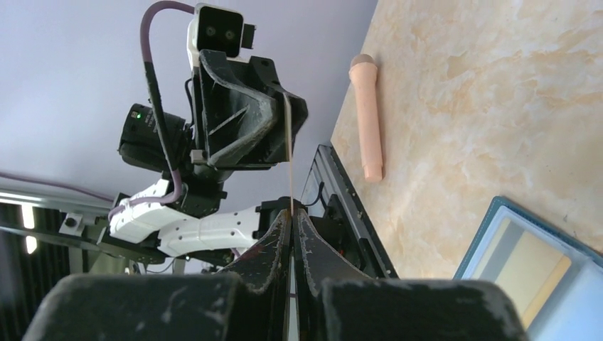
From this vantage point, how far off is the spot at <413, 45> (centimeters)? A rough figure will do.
44
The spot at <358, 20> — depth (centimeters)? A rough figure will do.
67
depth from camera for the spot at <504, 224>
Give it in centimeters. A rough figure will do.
24
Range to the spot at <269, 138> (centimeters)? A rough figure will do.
23
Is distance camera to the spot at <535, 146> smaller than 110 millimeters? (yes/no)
No.
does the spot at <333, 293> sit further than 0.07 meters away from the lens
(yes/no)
No.
